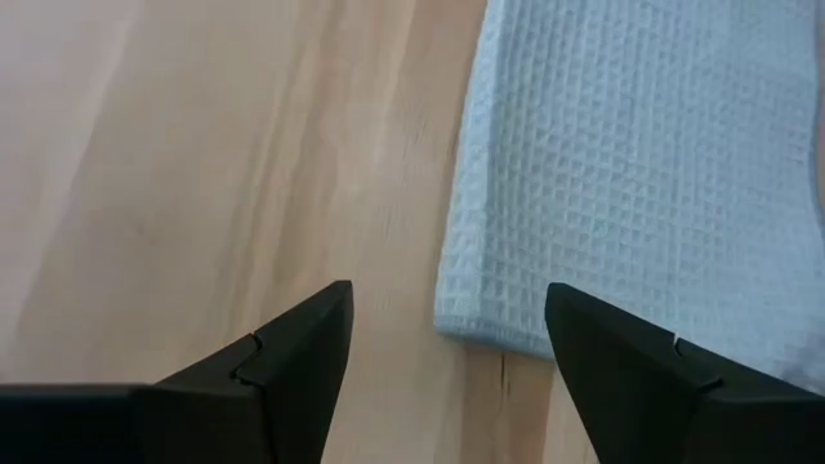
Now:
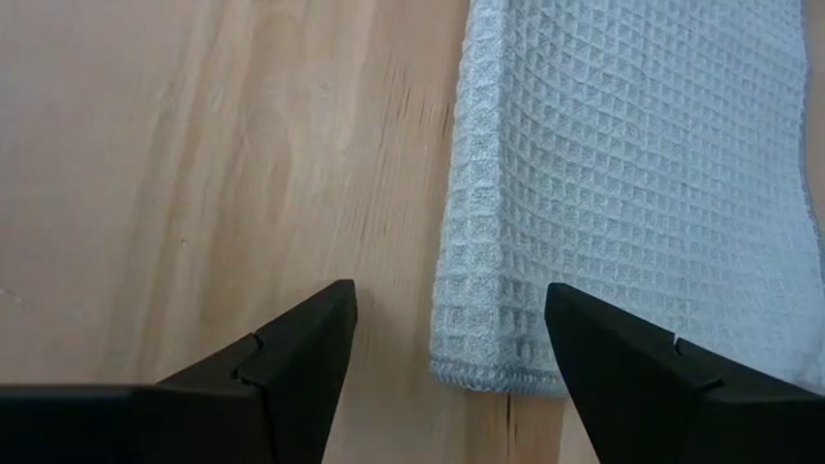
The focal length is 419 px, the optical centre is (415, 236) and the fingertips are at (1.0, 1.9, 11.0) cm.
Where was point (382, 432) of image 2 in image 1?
[392, 385]
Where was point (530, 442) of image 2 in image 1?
[521, 400]
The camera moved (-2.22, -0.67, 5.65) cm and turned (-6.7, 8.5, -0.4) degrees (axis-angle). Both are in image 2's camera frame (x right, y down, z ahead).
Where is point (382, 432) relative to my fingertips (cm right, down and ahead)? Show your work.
In image 1: (392, 385)
Lens distortion: small
Without the rotation = (392, 385) rotated by (6.7, -8.5, 0.4) degrees = (330, 334)
Parallax in y = 334 - 432 = -98 px
Pixels from centre = 334 - 236 = 98 px
Depth = (focal length * move down - pixels from centre * move ahead) / parallax = (419 * (-0.67) - 98 * 5.65) / (-98) = (-280.73 - 553.7) / (-98) = -834.43 / (-98) = 8.5 cm
Right of the camera = (x - centre x) * depth / focal length = (382 - 415) * 8.5 / 419 = -0.7 cm
Down from the camera = (y - centre y) * depth / focal length = (432 - 236) * 8.5 / 419 = 4.0 cm
From the fingertips = (right, down, depth) - fingertips = (-0.7, 4.0, 8.5) - (1.0, 1.9, 11.0) = (-1.7, 2.1, -2.5) cm
Between the fingers? maybe
